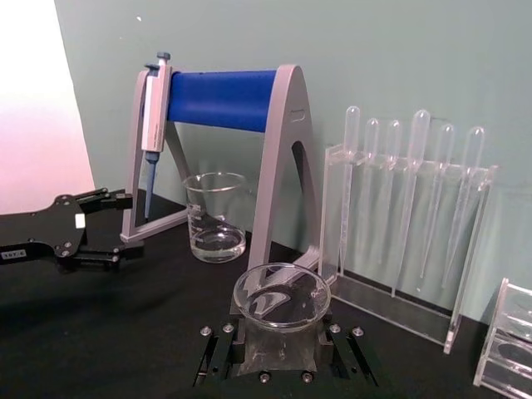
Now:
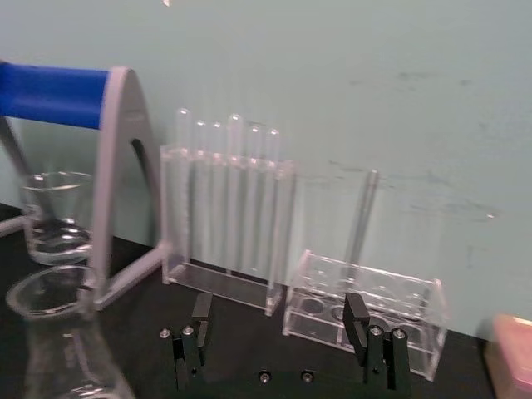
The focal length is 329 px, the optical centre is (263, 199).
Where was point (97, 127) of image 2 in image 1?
[263, 130]
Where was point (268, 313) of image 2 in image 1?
[446, 350]
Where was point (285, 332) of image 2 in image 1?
[476, 382]
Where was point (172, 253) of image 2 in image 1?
[324, 262]
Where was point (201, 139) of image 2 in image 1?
[373, 140]
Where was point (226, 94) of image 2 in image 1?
[401, 86]
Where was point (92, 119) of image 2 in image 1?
[257, 121]
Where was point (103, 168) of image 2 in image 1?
[267, 172]
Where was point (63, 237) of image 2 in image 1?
[218, 235]
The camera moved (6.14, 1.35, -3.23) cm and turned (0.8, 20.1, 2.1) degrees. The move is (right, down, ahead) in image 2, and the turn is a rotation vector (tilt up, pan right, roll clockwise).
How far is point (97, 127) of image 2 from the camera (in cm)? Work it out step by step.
In image 1: (263, 130)
Lens distortion: small
Corrected for the turn = (263, 130) rotated by (-0.8, -20.1, -2.1) degrees = (140, 133)
Disparity in x = 140 − 97 = 43 px
Pixels from centre = 140 − 263 = -123 px
Depth = (focal length × move right − pixels from centre × move ahead) / disparity = (329 × 6.14 − (-123) × (-3.23)) / 43 = (2020.06 − 397.29) / 43 = 1622.77 / 43 = 37.7 cm
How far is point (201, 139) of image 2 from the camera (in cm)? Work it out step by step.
In image 1: (373, 140)
Lens distortion: small
Corrected for the turn = (373, 140) rotated by (-0.8, -20.1, -2.1) degrees = (252, 146)
Disparity in x = 252 − 201 = 51 px
Pixels from centre = 252 − 263 = -11 px
Depth = (focal length × move right − pixels from centre × move ahead) / disparity = (329 × 6.14 − (-11) × (-3.23)) / 51 = (2020.06 − 35.53) / 51 = 1984.53 / 51 = 38.9 cm
